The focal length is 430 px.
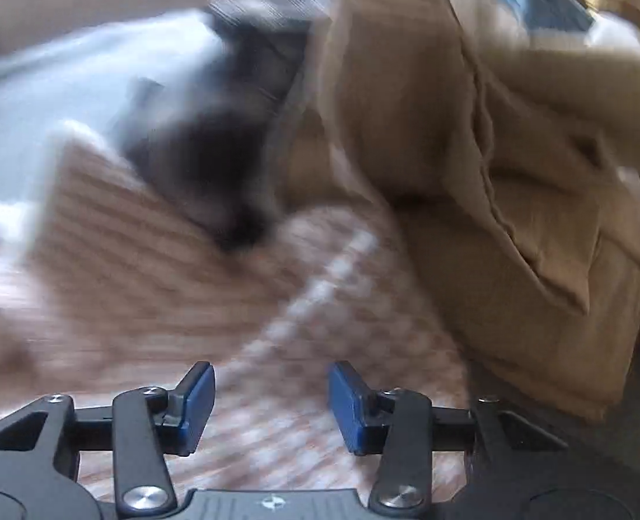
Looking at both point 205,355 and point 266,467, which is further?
point 205,355

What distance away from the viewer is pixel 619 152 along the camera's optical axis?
13.6 centimetres

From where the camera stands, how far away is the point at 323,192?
21.3 cm

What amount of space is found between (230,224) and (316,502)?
18.1 centimetres

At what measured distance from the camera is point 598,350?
162 mm

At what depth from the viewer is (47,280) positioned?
7.63 inches

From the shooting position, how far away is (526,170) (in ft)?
0.497

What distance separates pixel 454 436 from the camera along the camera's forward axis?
85mm

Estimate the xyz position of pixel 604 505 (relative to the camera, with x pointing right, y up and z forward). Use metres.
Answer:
(0.046, -0.037, 0.050)

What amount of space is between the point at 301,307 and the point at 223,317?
1.60 inches

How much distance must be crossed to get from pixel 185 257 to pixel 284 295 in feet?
0.177

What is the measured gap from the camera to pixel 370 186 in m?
0.185

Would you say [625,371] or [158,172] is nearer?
[625,371]

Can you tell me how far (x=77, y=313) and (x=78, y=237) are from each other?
41mm

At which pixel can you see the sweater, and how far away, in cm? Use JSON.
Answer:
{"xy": [137, 299], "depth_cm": 19.6}

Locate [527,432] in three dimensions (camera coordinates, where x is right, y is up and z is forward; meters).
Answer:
(0.041, -0.033, 0.075)

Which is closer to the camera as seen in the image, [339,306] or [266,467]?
[266,467]

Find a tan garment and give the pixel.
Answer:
(499, 147)

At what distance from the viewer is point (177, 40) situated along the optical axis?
1.761ft
